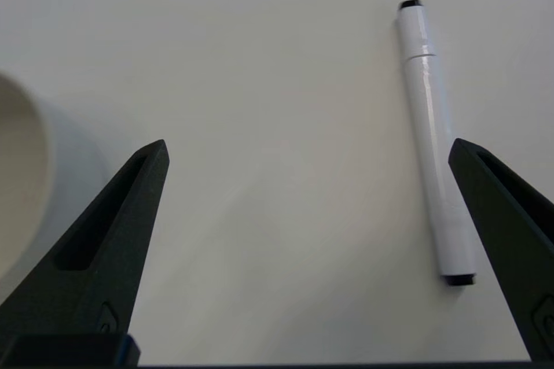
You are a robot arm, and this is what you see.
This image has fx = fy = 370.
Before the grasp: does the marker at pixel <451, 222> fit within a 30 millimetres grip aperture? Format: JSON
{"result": true}

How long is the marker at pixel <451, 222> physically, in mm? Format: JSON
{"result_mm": 156}

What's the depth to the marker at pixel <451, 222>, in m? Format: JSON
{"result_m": 0.183}

